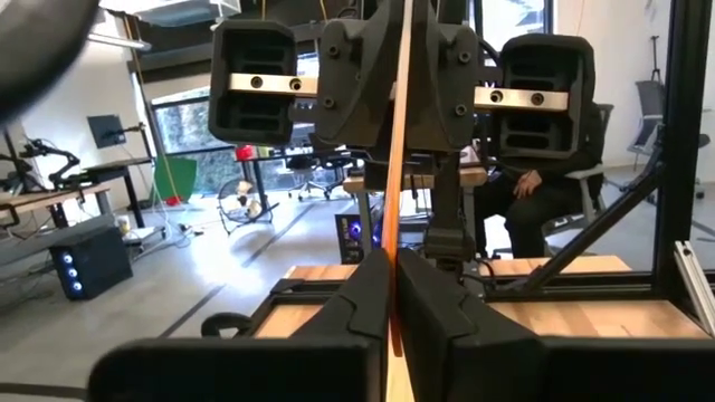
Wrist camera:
> What's the camera depth reading for the spot at 374,329, in meters?
About 0.06 m.
> quick check: the spot at 140,334 or the spot at 38,257 closer to cam?
The spot at 140,334.
> Give me the depth of the spot at 650,27. (in meters)
About 3.83 m.
> Next, the distance between the spot at 374,329 and the spot at 209,281. (in meters)
About 3.29 m.
> What is the distance between the camera and the spot at 115,273, in meters?
About 3.18 m.
> Checking: how far is the spot at 22,266 from my camera right now, in meters?
About 2.94 m.
